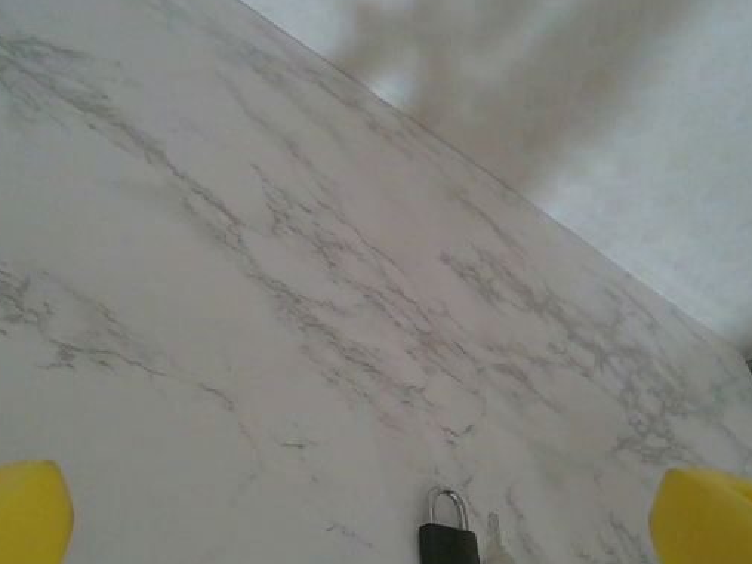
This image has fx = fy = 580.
[request] Relative to my gripper, is the black padlock at pixel (447, 551) on the left or the right?
[reply] Right
